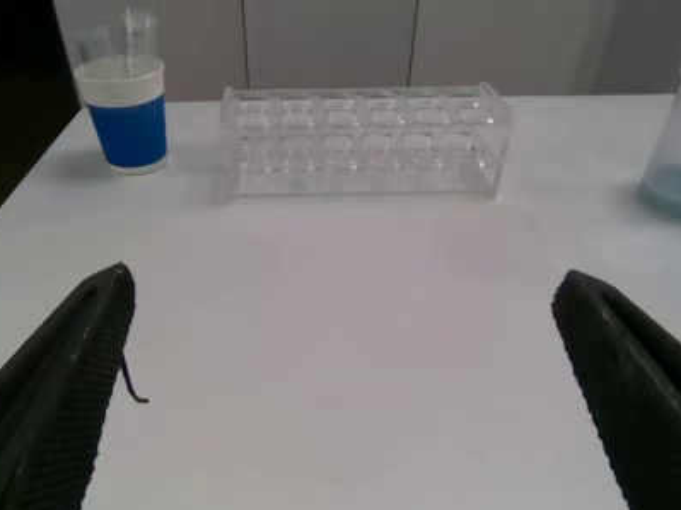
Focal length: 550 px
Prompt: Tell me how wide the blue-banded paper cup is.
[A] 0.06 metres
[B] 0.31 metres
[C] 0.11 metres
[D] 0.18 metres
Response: A

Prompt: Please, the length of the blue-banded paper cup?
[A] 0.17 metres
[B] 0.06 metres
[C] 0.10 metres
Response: C

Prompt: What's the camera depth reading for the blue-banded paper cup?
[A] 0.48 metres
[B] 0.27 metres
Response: A

